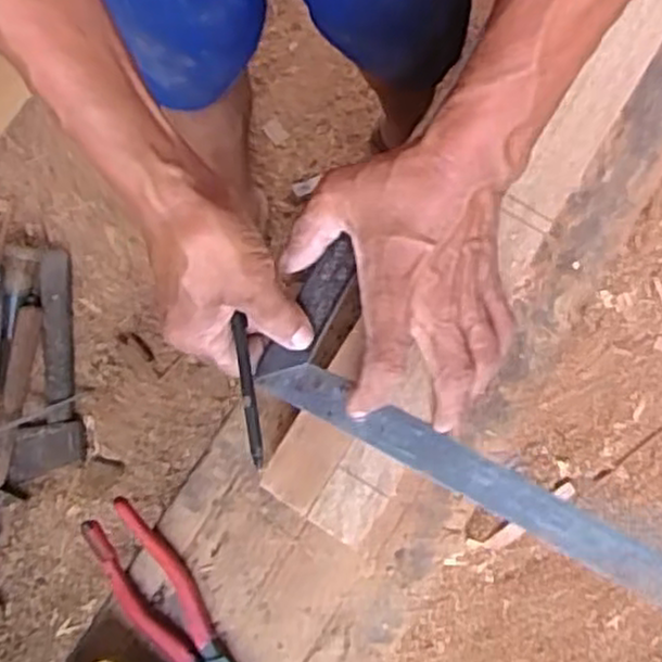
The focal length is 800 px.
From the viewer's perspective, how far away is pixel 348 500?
476 millimetres

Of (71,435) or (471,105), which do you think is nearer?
(471,105)

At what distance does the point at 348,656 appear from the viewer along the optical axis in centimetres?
55.9

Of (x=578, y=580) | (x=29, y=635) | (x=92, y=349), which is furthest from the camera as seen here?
(x=92, y=349)

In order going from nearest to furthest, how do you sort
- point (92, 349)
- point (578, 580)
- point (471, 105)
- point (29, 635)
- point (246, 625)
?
point (471, 105) → point (246, 625) → point (578, 580) → point (29, 635) → point (92, 349)

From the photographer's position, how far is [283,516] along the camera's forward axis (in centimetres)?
57.8

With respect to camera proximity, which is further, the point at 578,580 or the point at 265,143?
the point at 265,143

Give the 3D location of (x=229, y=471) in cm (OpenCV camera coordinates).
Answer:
(-7.3, 10.1, 58.3)

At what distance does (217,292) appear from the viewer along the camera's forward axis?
0.44 metres

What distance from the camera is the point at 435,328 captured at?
45.2 centimetres

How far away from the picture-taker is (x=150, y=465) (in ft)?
3.66

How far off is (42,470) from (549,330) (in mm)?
791

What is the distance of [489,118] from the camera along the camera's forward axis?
16.13 inches

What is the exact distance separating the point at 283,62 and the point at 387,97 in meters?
0.34

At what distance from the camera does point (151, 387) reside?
116.1 cm

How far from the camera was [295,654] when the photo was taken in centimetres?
56.0

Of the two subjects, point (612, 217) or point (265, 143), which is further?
point (265, 143)

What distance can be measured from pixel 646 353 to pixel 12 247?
915mm

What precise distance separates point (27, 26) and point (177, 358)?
0.81m

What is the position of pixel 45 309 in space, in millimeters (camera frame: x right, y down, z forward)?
(-418, -32, 1176)

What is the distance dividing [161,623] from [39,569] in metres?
0.61

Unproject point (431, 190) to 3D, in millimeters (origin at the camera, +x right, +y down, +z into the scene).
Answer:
(54, -76, 428)

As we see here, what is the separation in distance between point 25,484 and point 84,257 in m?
0.34
